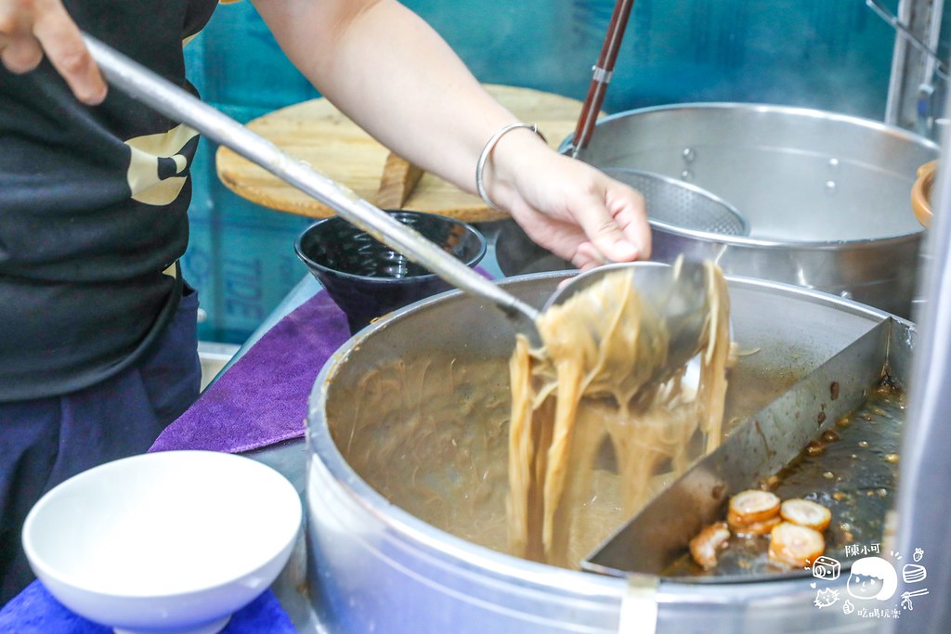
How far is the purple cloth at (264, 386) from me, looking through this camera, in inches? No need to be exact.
55 in
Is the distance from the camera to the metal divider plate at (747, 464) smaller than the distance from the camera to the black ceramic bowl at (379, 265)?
yes
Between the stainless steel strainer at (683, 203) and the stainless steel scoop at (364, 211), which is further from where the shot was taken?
the stainless steel strainer
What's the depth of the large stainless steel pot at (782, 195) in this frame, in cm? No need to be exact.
182 cm
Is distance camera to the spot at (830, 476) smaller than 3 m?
yes
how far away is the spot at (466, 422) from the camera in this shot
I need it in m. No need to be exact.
1.32 m
